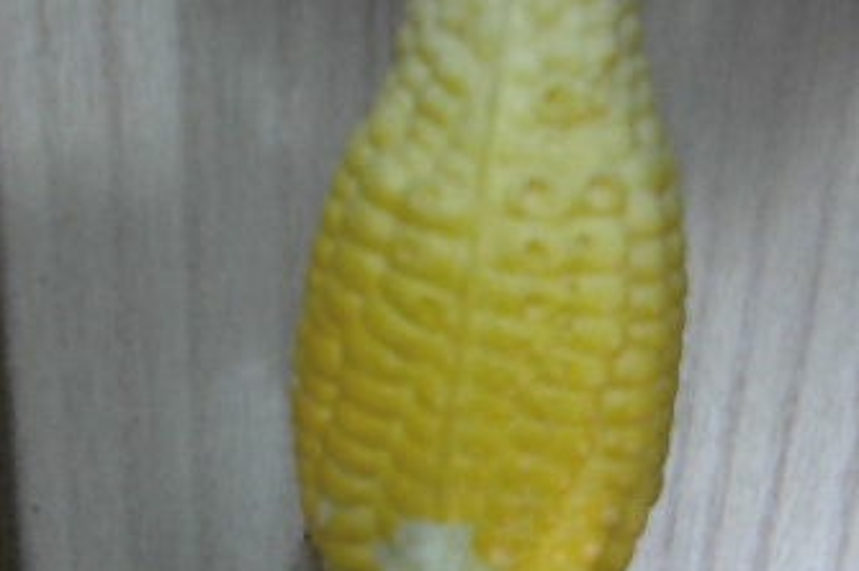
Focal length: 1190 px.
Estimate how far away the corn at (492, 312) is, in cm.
12.1
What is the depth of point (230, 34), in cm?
15.4
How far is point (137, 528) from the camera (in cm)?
17.5
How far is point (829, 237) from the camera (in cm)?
17.4
